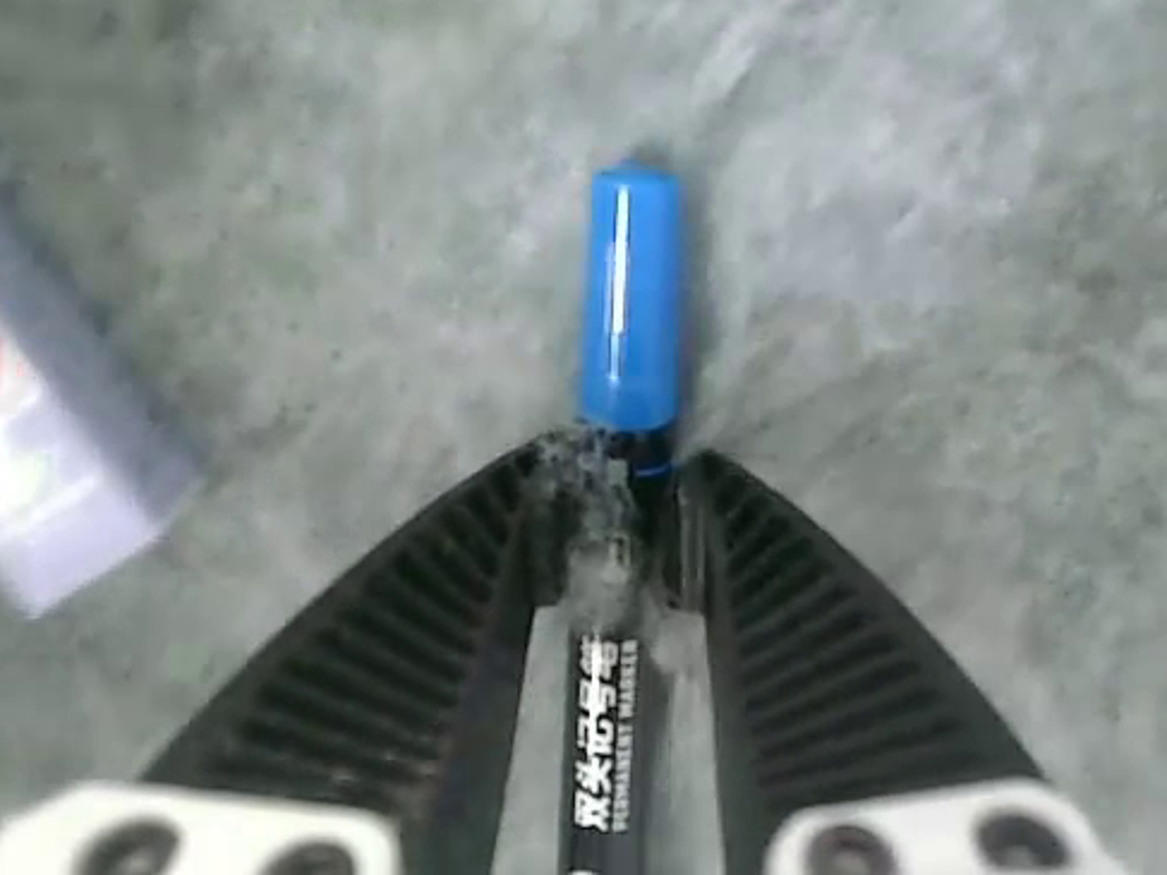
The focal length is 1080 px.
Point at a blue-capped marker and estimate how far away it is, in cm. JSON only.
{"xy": [633, 303], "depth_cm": 12.9}
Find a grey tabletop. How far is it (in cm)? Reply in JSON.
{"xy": [1053, 85], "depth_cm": 13.2}
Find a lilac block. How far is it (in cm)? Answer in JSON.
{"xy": [10, 408], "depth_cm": 11.7}
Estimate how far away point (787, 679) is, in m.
0.096
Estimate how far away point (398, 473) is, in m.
0.141
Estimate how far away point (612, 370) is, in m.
0.129
